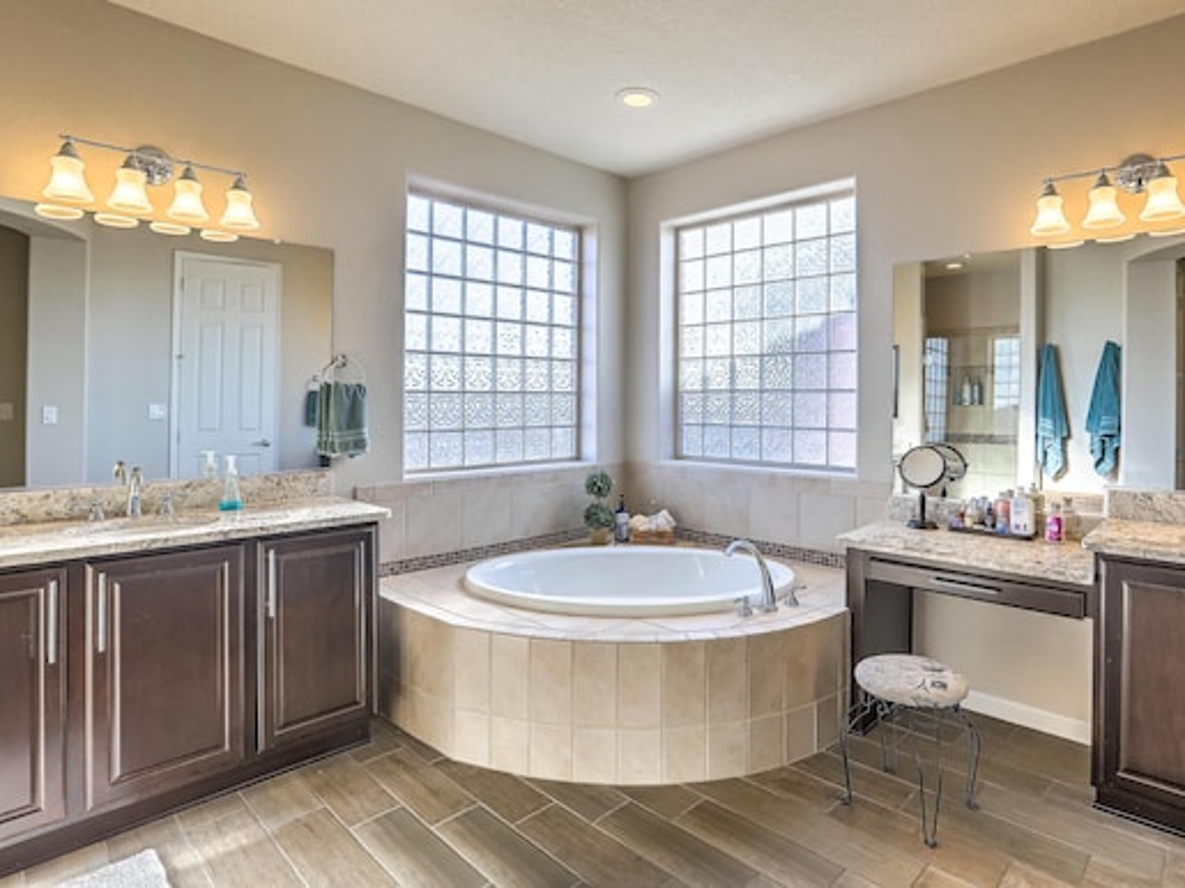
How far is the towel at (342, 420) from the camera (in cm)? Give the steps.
Edges: (342, 381), (342, 457)
Real size ≈ 33.9 cm
Size in pixels = 457 - 381 = 76 px
Focal length ≈ 700 px
Depth = focal length * real size / size in pixels = 700 * 33.9 / 76 = 312.2 cm
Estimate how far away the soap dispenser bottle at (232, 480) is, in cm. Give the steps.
Edges: (235, 455), (227, 512)
Real size ≈ 22.2 cm
Size in pixels = sqrt((235 - 227)^2 + (512 - 455)^2) = 58 px
Depth = focal length * real size / size in pixels = 700 * 22.2 / 58 = 267.9 cm
